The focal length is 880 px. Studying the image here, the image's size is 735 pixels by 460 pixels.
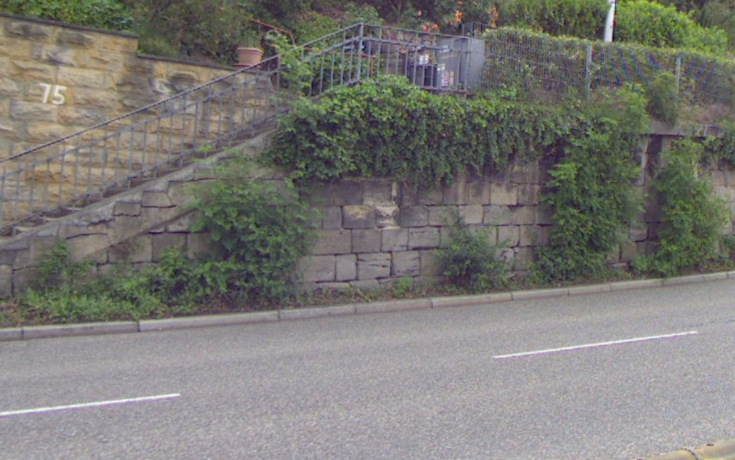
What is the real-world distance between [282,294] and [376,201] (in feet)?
6.17

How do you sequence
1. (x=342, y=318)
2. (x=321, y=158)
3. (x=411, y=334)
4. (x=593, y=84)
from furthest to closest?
(x=593, y=84)
(x=321, y=158)
(x=342, y=318)
(x=411, y=334)

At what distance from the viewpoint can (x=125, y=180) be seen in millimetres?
12053

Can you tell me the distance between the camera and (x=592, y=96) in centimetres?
1398

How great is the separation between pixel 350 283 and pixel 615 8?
40.6 ft

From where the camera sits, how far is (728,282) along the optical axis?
1428 cm

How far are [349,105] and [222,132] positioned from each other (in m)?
2.42

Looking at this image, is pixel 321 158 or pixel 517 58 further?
pixel 517 58

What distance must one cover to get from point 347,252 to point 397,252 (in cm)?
80

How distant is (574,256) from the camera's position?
534 inches

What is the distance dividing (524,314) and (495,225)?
2.59 metres

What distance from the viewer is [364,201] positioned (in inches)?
457

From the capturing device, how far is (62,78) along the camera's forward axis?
11.6 meters

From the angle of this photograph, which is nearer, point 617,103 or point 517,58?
point 517,58

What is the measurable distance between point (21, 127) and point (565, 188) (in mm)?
7816

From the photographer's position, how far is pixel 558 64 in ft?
47.0

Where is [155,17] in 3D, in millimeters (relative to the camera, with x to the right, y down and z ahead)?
(-3610, -3467, 14753)

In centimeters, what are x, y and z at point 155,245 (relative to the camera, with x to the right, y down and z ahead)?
(-244, 17, 1011)

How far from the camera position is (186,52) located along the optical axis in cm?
1297

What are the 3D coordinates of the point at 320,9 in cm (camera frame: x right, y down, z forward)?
(-89, -403, 1643)

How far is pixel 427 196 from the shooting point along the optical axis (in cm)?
1219

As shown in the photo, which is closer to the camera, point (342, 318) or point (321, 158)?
point (342, 318)

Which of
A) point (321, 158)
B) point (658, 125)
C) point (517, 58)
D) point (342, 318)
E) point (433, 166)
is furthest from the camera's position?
point (658, 125)
